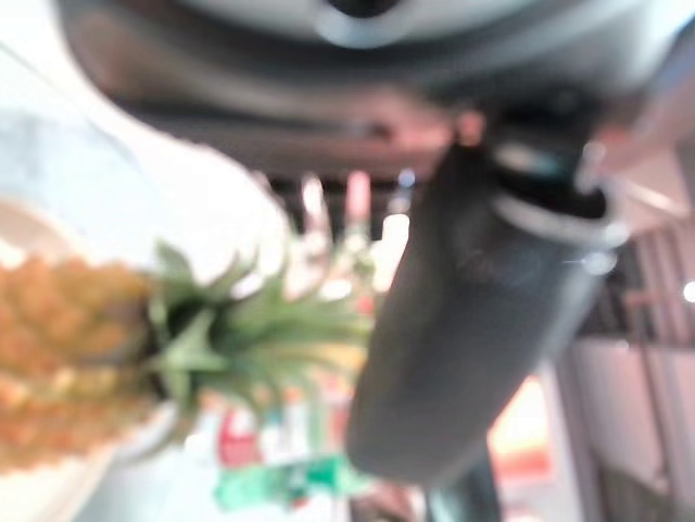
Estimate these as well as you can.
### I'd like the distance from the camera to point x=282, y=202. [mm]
96 millimetres.

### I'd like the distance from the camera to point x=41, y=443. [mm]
111 millimetres.

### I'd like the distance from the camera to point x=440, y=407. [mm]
70 millimetres.

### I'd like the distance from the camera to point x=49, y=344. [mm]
110 millimetres.

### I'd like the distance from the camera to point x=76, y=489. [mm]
207 millimetres.

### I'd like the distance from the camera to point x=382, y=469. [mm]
86 millimetres.

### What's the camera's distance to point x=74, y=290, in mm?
119 millimetres.

